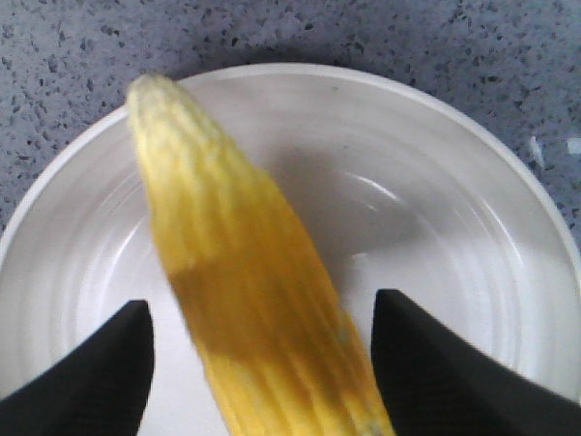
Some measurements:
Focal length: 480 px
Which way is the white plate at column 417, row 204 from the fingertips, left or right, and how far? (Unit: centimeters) right 5.3 cm
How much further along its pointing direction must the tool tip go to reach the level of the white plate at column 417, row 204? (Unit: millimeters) about 48 mm
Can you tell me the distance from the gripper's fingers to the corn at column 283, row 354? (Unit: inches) about 0.4 in
